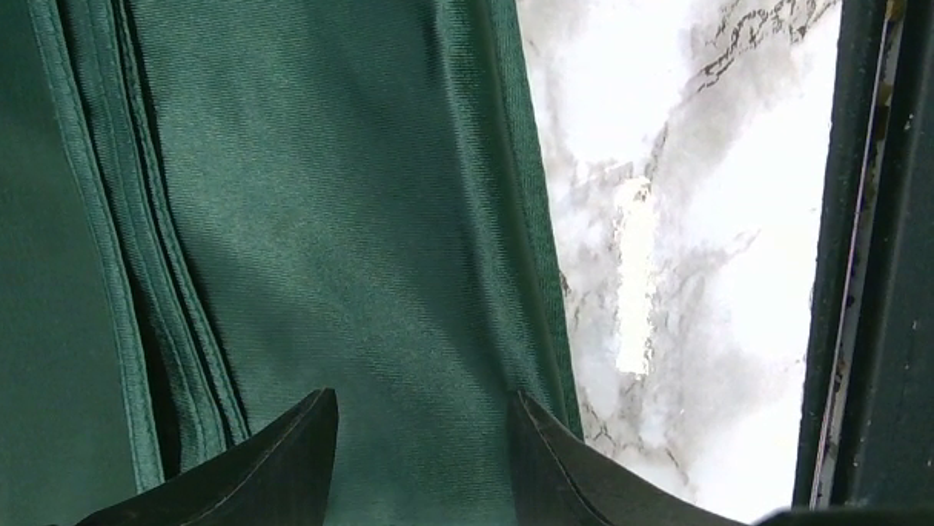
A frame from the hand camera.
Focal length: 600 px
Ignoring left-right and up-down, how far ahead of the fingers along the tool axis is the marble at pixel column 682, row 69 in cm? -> 6.1 centimeters
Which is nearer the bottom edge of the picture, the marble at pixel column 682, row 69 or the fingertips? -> the fingertips
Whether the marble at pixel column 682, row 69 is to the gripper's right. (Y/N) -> Y
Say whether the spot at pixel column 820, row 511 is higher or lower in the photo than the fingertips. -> lower
